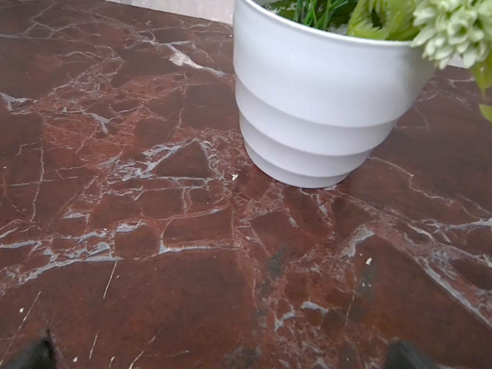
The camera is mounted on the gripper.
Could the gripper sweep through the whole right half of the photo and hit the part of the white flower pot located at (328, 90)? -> yes
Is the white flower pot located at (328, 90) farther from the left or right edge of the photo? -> left
